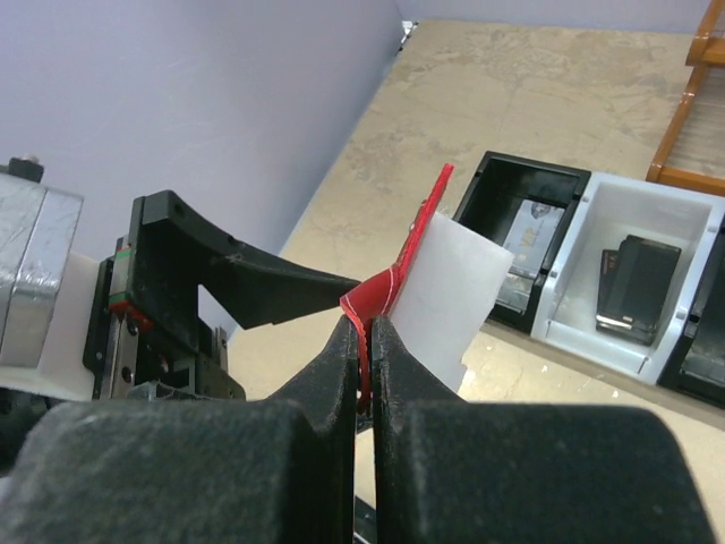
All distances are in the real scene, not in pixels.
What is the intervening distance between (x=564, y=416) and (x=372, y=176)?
0.666 meters

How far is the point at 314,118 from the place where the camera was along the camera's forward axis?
2.311 feet

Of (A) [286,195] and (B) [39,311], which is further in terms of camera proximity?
(A) [286,195]

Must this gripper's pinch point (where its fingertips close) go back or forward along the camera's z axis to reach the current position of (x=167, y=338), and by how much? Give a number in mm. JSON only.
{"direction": "forward", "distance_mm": 38}

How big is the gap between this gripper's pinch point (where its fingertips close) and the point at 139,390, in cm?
8.0

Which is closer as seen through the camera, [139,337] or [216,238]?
[139,337]

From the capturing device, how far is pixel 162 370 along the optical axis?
0.194 m

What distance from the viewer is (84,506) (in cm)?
3.0

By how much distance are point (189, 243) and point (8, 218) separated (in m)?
0.085

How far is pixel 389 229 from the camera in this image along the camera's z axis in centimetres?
63.2

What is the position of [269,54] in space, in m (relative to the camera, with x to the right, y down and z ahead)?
(-0.138, -0.304, 0.602)

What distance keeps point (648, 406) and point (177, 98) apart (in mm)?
615

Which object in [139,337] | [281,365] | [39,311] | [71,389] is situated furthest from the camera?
[281,365]

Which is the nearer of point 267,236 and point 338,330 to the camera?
point 338,330

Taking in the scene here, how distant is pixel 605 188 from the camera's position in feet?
1.518

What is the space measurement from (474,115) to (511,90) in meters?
0.063

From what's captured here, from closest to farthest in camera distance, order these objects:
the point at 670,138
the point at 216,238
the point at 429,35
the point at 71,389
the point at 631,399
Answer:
the point at 71,389 → the point at 216,238 → the point at 631,399 → the point at 670,138 → the point at 429,35

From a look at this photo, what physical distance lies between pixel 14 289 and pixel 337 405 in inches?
3.88

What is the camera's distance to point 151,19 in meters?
0.472

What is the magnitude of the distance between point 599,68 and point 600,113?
77 mm

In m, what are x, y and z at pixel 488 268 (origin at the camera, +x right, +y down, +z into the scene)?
(0.051, -0.004, 0.192)

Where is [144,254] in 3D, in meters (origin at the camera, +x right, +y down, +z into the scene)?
(-0.094, -0.010, 0.184)

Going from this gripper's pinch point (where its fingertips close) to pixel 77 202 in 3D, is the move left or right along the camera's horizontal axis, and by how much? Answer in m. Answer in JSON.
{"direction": "left", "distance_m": 0.087}

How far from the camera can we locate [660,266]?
1.529ft

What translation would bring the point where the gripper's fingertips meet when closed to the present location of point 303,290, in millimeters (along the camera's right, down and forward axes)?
(-36, -9, 97)

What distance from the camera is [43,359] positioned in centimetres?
13.8

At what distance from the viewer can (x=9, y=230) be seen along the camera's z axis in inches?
4.60
